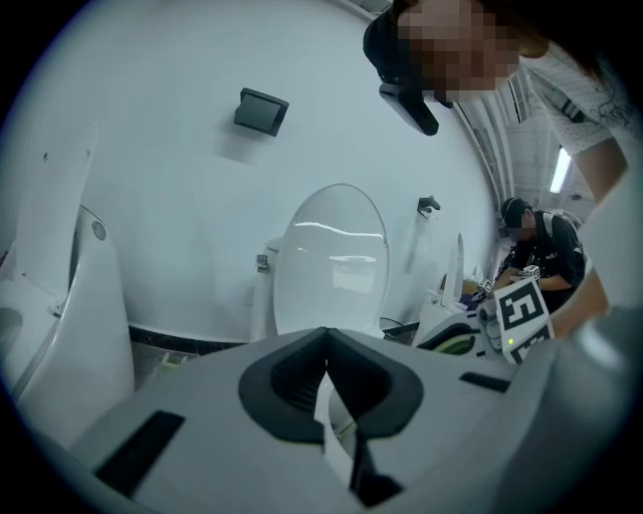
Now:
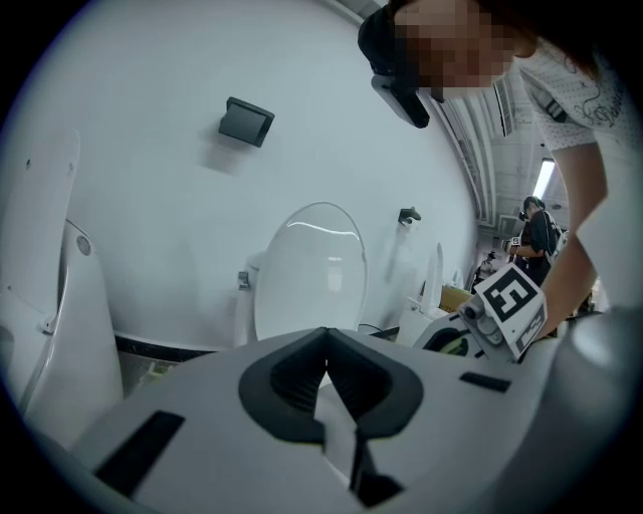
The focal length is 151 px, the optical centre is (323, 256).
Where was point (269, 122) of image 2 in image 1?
[284, 111]
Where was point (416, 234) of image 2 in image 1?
[436, 224]
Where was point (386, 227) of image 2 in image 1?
[405, 215]
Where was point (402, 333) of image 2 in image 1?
[422, 328]
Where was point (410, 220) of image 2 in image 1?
[429, 209]
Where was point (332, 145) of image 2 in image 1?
[347, 132]
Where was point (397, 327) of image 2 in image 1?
[417, 322]
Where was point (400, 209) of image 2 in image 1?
[419, 198]
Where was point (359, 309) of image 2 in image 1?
[381, 300]
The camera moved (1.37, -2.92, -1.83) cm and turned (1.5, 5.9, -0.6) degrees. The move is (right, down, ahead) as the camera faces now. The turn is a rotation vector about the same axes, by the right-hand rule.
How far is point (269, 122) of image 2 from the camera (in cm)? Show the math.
In image 1: (284, 111)
Lens distortion: too large to triangulate
Depth by eye ≈ 42.5 cm
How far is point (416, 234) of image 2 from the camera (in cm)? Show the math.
In image 1: (436, 224)
Lens distortion: too large to triangulate
Depth by eye ≈ 119.4 cm
